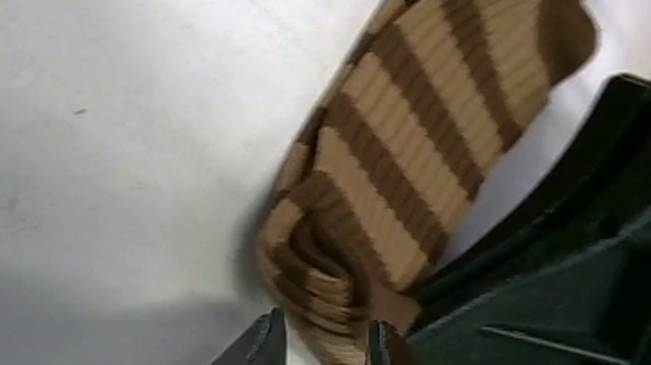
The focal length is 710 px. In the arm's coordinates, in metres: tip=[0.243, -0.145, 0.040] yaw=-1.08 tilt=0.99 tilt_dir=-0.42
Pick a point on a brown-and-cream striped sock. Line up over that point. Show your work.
Brown-and-cream striped sock: pixel (457, 60)
Spot straight below the gripper: (216, 288)
Gap right in the image: about 0.082 m
Gap up in the image: about 0.050 m
Image right, in the arm's axes = (cos(yaw), sin(yaw)) = (cos(-1.08), sin(-1.08)) = (0.471, -0.882)
Image up, in the arm's axes = (-sin(yaw), cos(yaw)) = (0.882, 0.471)
Move = gap right * image right + gap up * image up = 0.082 * (0.471, -0.882) + 0.050 * (0.882, 0.471) = (0.083, -0.049) m
New position = tip + move = (0.243, -0.145) + (0.083, -0.049) = (0.326, -0.194) m
Length of the move = sqrt(0.083^2 + (-0.049)^2) = 0.096 m
Lined up before the move (within 0.02 m)? 0.096 >= 0.02, so no
